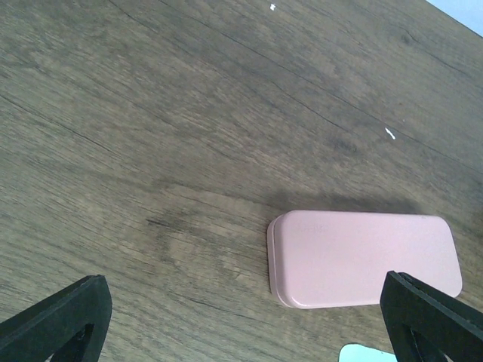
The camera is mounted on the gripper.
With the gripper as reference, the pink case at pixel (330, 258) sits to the right.
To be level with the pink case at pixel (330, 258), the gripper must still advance 0.100 metres.
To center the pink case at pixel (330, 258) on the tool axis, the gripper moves 0.062 metres to the right and 0.067 metres down.
